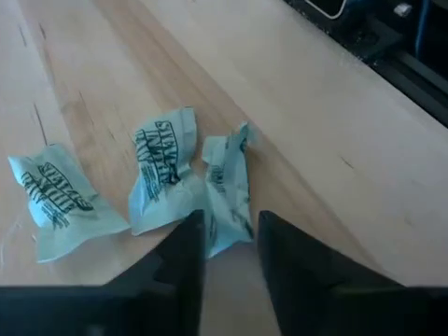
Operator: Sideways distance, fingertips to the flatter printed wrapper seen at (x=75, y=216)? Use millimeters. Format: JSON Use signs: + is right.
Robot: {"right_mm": -58}
